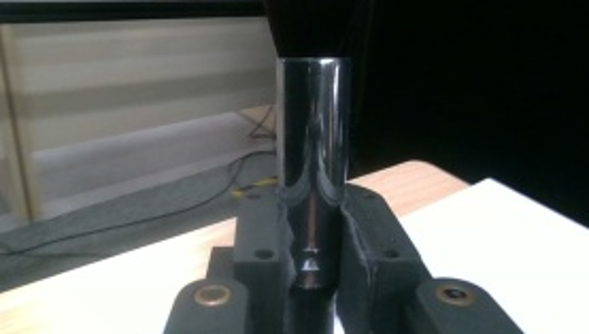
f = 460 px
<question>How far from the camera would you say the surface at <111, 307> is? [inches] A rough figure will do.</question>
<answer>Depth: 13 in.</answer>
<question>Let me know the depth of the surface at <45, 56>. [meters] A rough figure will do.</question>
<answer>Roughly 1.21 m.</answer>
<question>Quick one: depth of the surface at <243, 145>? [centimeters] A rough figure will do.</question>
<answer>Maybe 211 cm.</answer>
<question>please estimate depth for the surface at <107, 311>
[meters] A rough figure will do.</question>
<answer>The surface at <107, 311> sits about 0.33 m away.</answer>
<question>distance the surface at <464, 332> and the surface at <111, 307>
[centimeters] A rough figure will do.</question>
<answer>~33 cm</answer>
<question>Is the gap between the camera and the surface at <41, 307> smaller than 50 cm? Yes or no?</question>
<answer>yes</answer>
